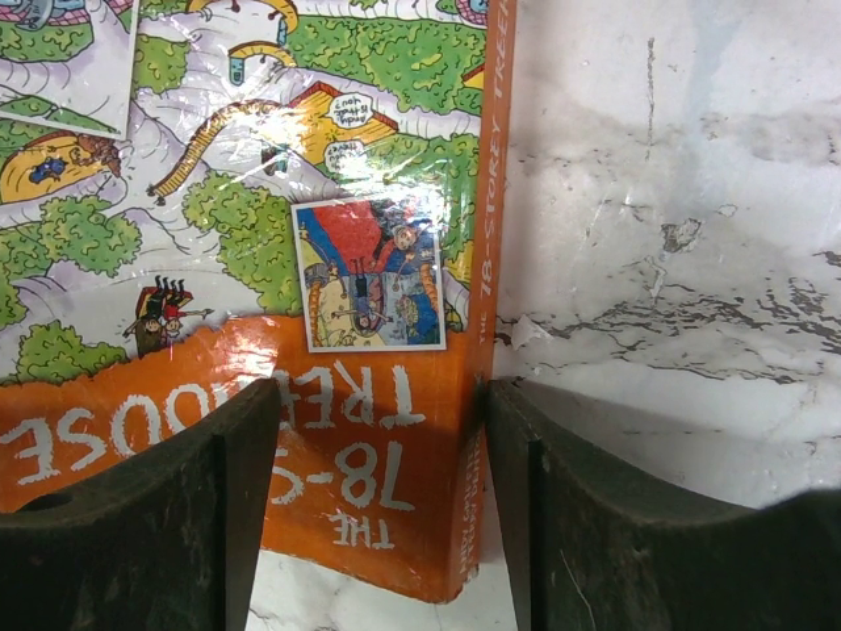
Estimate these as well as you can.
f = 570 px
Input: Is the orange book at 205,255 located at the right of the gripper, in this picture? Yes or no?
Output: No.
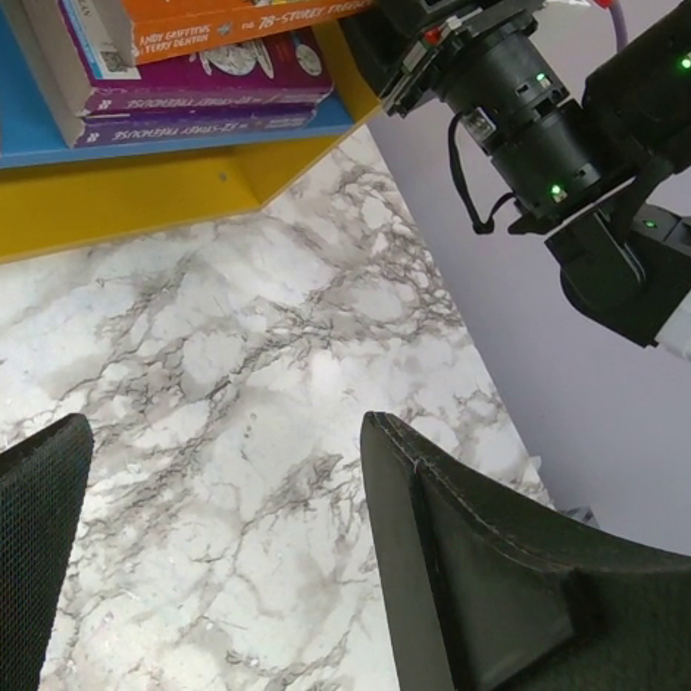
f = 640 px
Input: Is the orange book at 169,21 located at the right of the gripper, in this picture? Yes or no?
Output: No.
